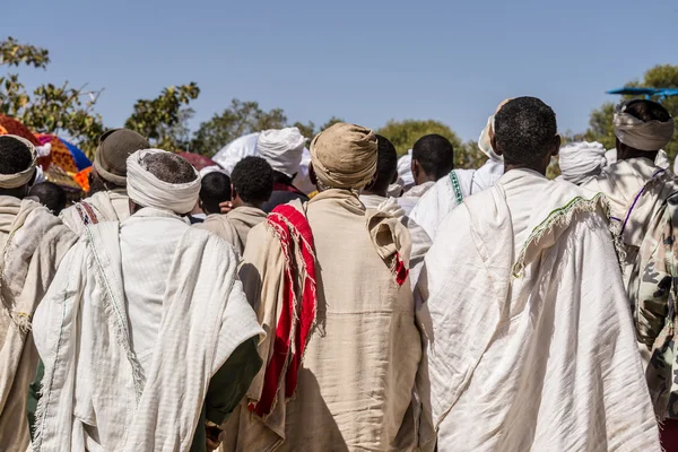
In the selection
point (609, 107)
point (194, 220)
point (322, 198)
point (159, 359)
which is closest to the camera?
point (159, 359)

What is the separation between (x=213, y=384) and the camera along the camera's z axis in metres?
3.76

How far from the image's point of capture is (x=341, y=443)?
13.6 ft

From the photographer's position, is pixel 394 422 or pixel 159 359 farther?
pixel 394 422

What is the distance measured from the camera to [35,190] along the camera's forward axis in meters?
8.01

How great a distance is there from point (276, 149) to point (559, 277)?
367 cm

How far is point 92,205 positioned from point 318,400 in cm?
195

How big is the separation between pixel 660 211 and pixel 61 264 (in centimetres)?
296

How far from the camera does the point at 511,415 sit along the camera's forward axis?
158 inches

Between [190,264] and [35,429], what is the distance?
90 cm

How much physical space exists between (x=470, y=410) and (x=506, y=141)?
3.99ft

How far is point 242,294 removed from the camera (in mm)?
3756

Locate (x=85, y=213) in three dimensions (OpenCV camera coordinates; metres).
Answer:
(-1.43, -0.07, 5.22)

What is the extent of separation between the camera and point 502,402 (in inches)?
157

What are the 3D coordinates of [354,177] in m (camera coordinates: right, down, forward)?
(0.07, -0.22, 4.33)

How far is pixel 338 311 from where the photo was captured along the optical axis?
4.16 m

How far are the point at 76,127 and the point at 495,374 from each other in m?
15.7

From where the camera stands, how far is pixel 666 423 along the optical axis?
4691 millimetres

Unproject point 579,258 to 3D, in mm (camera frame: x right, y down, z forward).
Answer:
(1051, 141, 4051)

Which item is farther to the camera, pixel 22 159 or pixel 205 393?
pixel 22 159

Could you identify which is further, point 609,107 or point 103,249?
point 609,107

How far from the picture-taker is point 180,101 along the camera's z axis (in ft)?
64.0

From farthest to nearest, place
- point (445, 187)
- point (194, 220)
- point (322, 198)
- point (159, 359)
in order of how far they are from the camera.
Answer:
point (194, 220) → point (445, 187) → point (322, 198) → point (159, 359)
